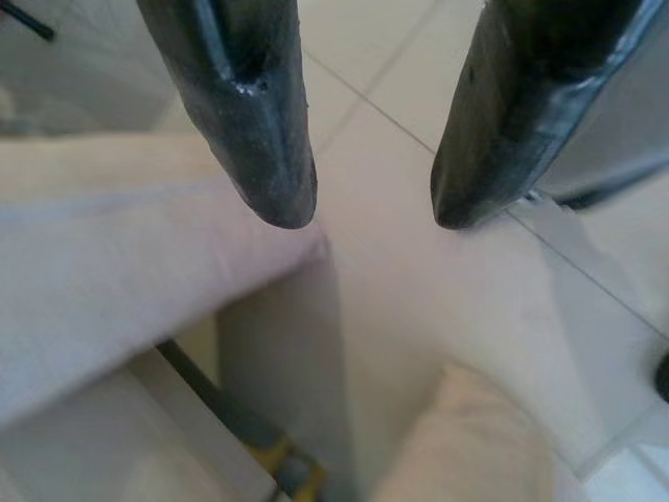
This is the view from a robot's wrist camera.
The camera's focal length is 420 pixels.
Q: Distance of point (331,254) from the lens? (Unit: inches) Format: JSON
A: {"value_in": 28.9}
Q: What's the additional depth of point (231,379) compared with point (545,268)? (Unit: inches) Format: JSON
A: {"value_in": 10.2}
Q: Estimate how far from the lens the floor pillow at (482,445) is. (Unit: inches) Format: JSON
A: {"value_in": 17.0}
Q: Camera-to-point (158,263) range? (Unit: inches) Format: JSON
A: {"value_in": 15.3}
